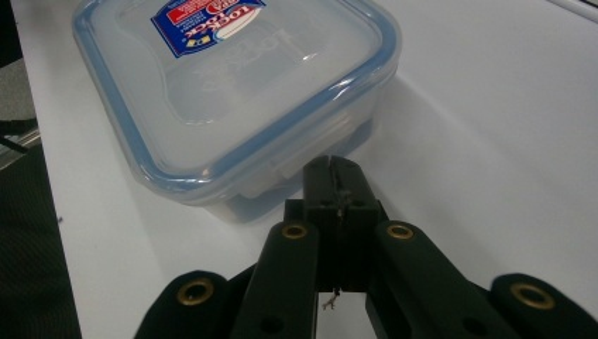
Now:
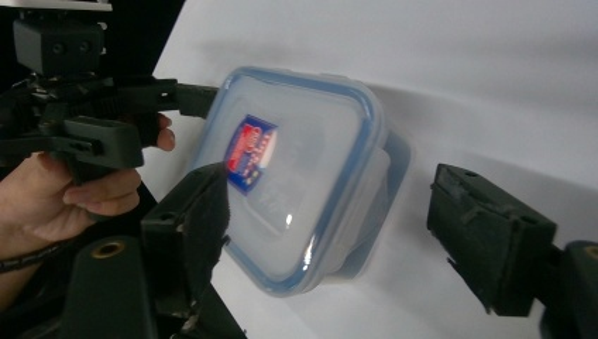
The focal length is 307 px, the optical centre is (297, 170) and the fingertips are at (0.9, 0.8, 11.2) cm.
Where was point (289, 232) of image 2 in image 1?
[216, 124]
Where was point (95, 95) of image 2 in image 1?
out of view
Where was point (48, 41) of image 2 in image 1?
out of view
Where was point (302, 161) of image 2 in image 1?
[278, 55]
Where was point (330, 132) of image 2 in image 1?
[331, 43]
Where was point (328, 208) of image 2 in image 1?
[285, 120]
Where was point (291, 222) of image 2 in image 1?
[225, 113]
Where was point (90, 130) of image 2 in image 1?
out of view
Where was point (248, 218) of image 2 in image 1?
[165, 84]
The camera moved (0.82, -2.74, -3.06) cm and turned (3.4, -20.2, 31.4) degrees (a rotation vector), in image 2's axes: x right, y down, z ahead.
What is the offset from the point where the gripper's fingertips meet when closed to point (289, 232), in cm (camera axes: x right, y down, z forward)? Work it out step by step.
Match in image 1: (216, 124)
Lens distortion: small
Without the rotation = (216, 124) rotated by (-3.4, 20.2, -31.4) degrees = (314, 162)
Parallax in y = 162 - 232 = -70 px
Pixels from centre = 162 - 170 = -8 px
Depth = (focal length × move down - pixels from centre × move ahead) / parallax = (307 × (-2.74) - (-8) × (-3.06)) / (-70) = (-841.18 - 24.48) / (-70) = -865.66 / (-70) = 12.4 cm
Right of the camera = (x - centre x) × depth / focal length = (289 - 297) × 12.4 / 307 = -0.3 cm
Down from the camera = (y - centre y) × depth / focal length = (232 - 170) × 12.4 / 307 = 2.5 cm
Offset = (right, down, depth) - fingertips = (-0.3, 2.5, 12.4) - (0.9, 0.8, 11.2) = (-1.2, 1.7, 1.2) cm
Between the fingers? no
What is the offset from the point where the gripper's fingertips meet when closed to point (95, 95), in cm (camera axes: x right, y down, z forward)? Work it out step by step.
Match in image 1: out of view, so can't triangulate
Estimated depth ≈ 21.8 cm
Right of the camera ≈ -14.5 cm
Down from the camera ≈ -5.4 cm
Offset = (right, down, depth) - fingertips = (-14.5, -5.4, 21.8) - (0.9, 0.8, 11.2) = (-15.4, -6.2, 10.6) cm
Between the fingers? no
